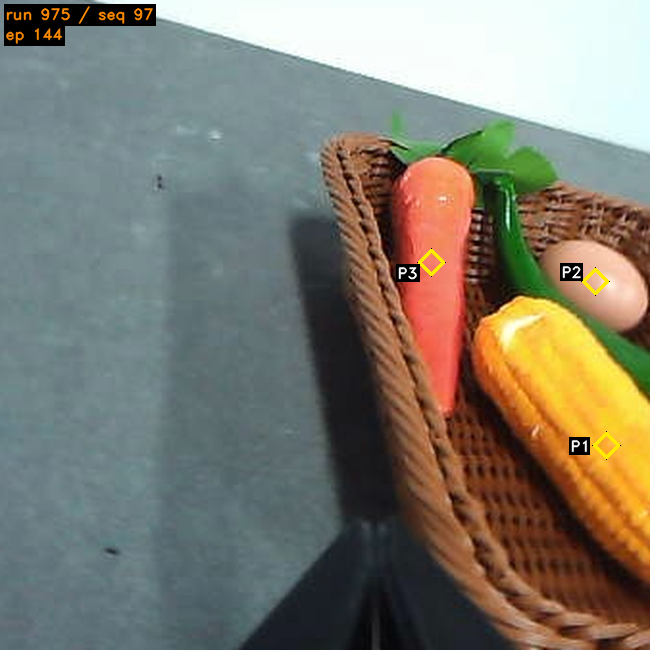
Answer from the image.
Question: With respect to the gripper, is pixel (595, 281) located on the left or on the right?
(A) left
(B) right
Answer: B

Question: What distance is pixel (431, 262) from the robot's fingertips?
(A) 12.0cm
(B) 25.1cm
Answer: B

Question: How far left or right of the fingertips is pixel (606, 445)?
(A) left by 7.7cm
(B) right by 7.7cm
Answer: B

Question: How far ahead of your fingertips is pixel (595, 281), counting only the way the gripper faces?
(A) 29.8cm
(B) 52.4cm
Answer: A

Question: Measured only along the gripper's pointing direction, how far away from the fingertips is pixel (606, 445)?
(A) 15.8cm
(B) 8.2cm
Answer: A

